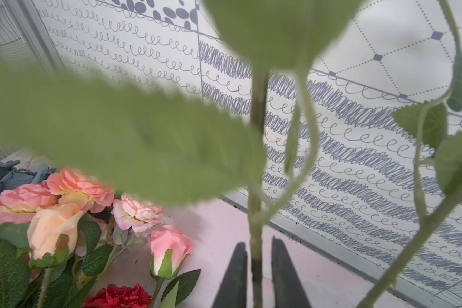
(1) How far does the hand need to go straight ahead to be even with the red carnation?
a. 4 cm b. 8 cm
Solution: b. 8 cm
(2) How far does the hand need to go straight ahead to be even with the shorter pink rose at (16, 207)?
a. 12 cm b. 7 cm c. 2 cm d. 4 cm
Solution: a. 12 cm
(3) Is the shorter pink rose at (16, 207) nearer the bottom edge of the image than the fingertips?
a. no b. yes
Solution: a. no
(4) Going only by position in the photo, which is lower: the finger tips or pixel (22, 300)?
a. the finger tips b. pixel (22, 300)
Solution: b. pixel (22, 300)
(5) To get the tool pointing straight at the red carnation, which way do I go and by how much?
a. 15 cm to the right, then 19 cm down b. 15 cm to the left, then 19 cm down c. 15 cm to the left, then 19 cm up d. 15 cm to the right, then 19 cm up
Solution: b. 15 cm to the left, then 19 cm down
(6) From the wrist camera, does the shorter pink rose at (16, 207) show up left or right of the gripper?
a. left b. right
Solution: a. left
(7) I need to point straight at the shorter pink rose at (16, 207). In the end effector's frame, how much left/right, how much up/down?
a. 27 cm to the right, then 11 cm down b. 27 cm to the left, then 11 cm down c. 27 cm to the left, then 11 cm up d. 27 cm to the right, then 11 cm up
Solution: b. 27 cm to the left, then 11 cm down
